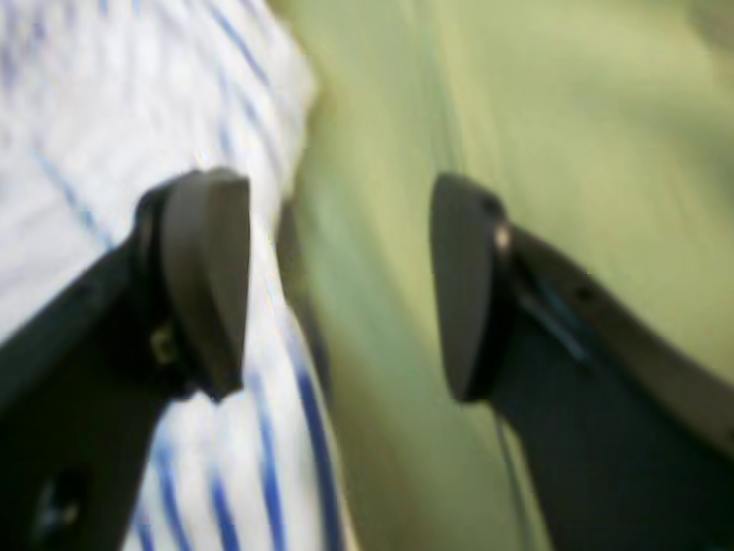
Along the optical axis, the surface at (388, 14) is offset behind the surface at (615, 408) by 18 centimeters.
Measured from the camera, the surface at (322, 215) is 22 centimeters away.
Relative to the camera, the surface at (338, 192) sits at a depth of 22 centimeters.
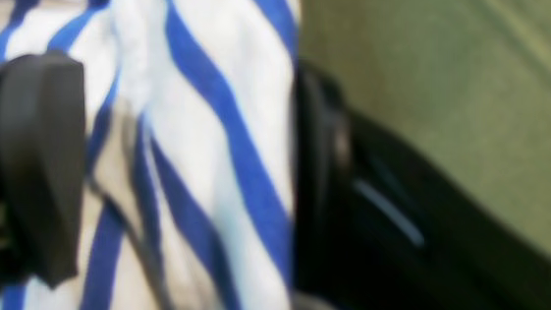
Along the optical axis, the surface at (541, 179) is offset behind the surface at (333, 116) by 3 centimeters.
Measured from the camera, the surface at (528, 231) is 11 centimeters away.
Relative to the camera, the surface at (338, 208) sits at a depth of 9 centimeters.
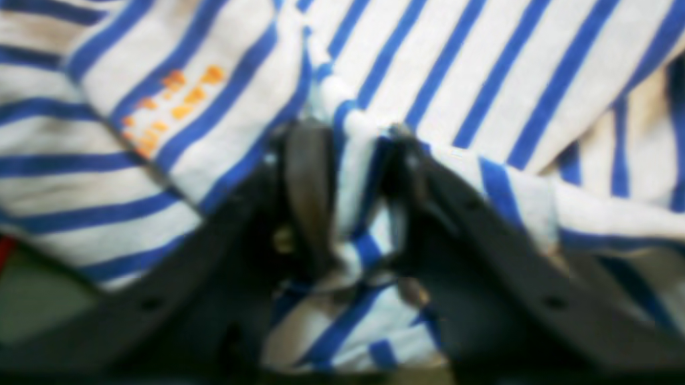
Measured from the camera, the surface at (368, 337) is 11 centimeters away.
Relative to the camera, the surface at (186, 4) sits at a depth of 12 centimeters.
